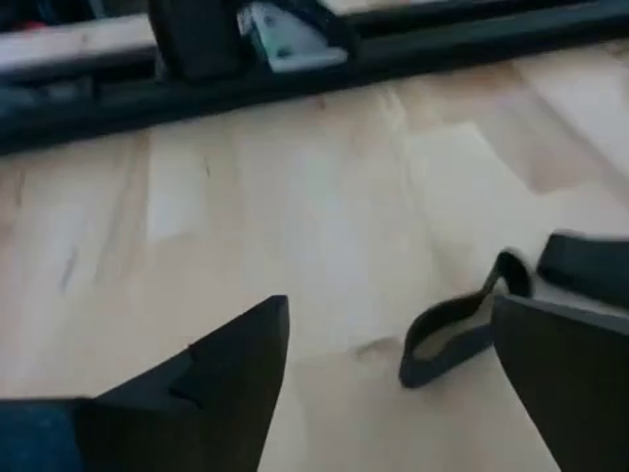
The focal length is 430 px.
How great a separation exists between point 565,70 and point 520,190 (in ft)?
0.418

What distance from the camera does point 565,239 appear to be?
0.512 feet

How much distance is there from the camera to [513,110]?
0.237 meters

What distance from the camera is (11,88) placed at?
252mm

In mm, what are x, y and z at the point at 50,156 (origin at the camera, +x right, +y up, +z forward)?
(-147, 44, 249)

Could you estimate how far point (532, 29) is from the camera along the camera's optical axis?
0.273 meters

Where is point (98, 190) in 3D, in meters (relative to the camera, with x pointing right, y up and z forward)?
(-0.108, 0.023, 0.224)

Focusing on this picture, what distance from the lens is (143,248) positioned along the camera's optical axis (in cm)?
19.3

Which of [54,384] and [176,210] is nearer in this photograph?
[54,384]

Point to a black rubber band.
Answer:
(452, 327)

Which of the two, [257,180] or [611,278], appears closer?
[611,278]

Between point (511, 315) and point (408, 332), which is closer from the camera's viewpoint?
point (511, 315)

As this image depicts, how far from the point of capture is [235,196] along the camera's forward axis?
21.0cm

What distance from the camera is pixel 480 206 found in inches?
7.44

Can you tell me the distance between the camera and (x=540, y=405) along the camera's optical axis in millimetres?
80

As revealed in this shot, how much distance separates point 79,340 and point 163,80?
15.8 cm

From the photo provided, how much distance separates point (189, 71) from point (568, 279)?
21.9 centimetres

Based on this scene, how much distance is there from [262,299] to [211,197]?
0.224 feet
